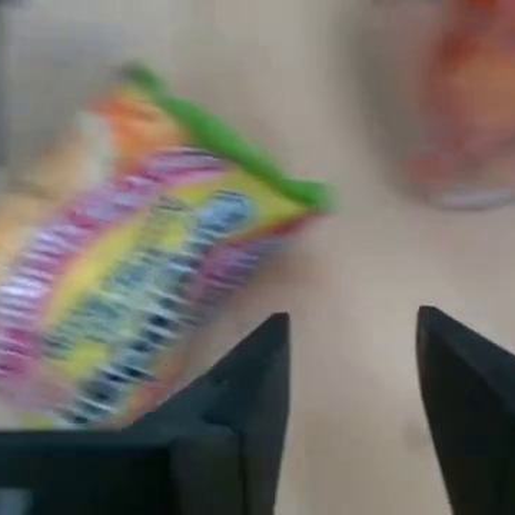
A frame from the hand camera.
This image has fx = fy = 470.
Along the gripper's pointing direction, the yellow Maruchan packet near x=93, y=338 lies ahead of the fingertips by 0.04 meters.
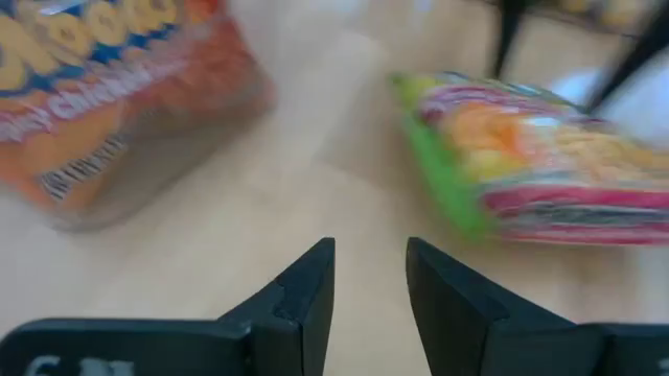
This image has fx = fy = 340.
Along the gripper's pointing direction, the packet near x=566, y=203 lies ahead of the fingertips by 0.02 meters.
